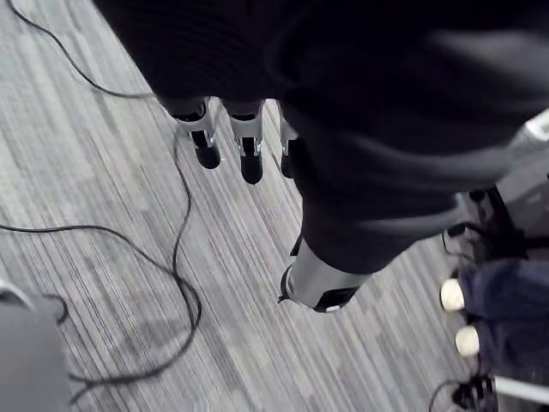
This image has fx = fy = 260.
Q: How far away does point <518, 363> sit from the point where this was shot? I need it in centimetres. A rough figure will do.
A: 88
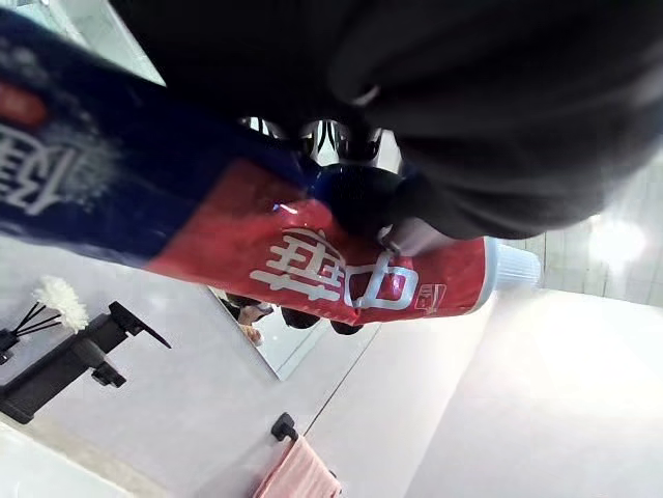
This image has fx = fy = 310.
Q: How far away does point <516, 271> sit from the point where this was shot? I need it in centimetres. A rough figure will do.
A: 14
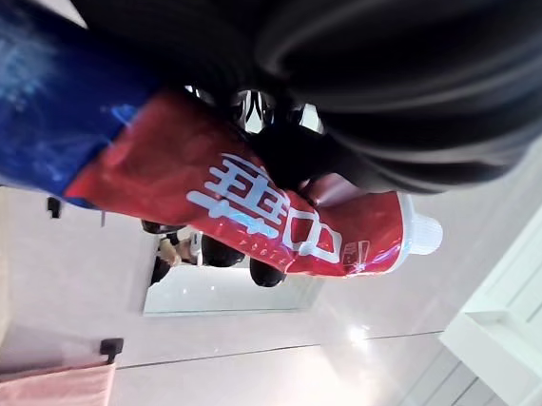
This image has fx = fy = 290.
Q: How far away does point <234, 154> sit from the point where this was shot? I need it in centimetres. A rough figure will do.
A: 8
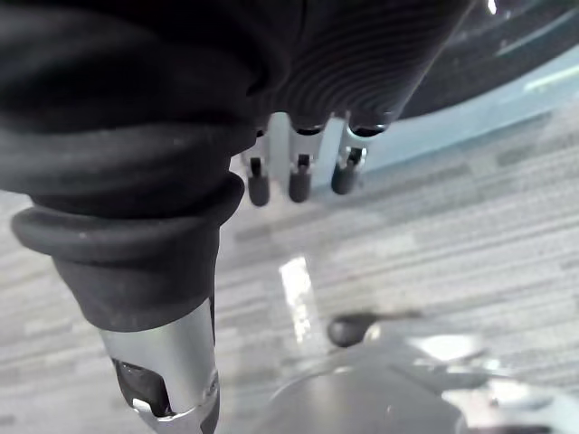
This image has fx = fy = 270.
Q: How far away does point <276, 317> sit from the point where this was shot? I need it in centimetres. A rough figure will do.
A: 60
